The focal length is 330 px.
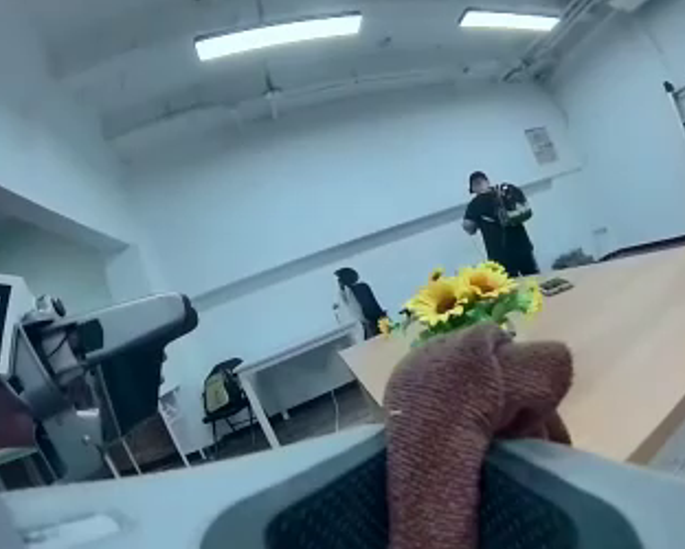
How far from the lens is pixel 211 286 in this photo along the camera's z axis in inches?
133.61

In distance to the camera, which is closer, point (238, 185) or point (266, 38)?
point (266, 38)

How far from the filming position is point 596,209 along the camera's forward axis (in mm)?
4013

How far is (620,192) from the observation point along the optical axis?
350.2 cm

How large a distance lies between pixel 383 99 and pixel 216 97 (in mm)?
1912

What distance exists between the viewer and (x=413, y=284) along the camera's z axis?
365.3 cm

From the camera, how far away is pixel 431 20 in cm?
293.0

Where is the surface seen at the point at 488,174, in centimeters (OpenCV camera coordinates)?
(183.2, -130.2, 384.2)

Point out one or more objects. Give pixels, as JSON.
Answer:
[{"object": "cloth", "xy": [462, 453]}]

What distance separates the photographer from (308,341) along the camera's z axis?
260.0 cm

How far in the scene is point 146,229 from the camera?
132.60 inches

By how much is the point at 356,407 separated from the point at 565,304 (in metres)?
2.567

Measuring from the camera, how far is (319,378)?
353.6 centimetres

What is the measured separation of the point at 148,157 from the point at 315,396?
3119 mm

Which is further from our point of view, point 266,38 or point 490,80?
point 490,80

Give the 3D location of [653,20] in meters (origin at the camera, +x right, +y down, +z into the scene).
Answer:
(3.402, -3.047, 2.129)

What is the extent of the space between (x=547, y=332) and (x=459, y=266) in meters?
3.346

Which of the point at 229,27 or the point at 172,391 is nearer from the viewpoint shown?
the point at 229,27
